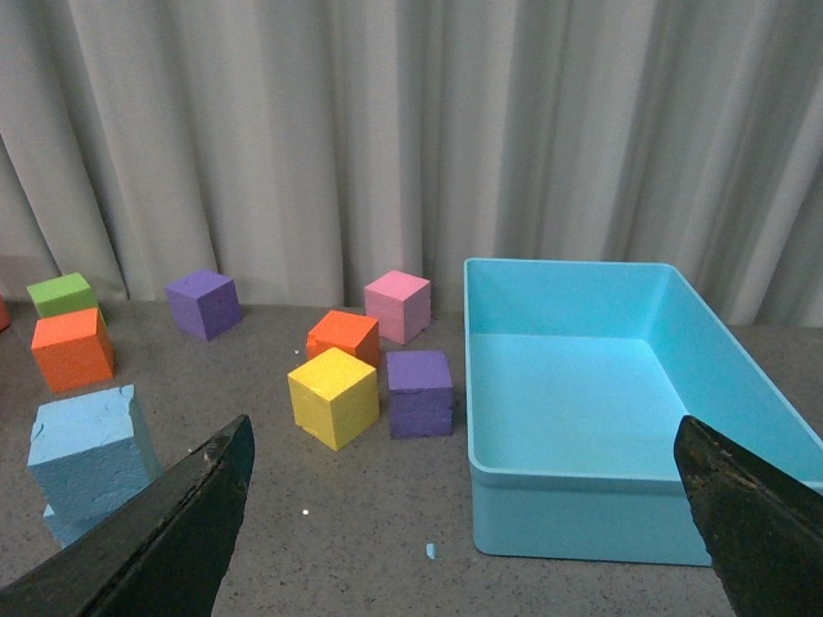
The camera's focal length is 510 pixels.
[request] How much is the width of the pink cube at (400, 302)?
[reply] approximately 3.2 inches
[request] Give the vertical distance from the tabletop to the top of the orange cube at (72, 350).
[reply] approximately 2.3 inches
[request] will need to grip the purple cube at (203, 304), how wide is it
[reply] approximately 3.4 inches
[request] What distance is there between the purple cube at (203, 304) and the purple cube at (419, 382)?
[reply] approximately 12.4 inches
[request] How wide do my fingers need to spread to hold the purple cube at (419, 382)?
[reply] approximately 2.3 inches
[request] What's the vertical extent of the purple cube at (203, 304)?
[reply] approximately 2.5 inches
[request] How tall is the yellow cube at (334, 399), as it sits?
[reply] approximately 2.6 inches
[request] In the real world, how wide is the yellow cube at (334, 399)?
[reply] approximately 3.8 inches
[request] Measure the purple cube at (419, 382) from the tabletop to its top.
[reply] approximately 2.5 inches
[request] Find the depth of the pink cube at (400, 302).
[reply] approximately 24.0 inches
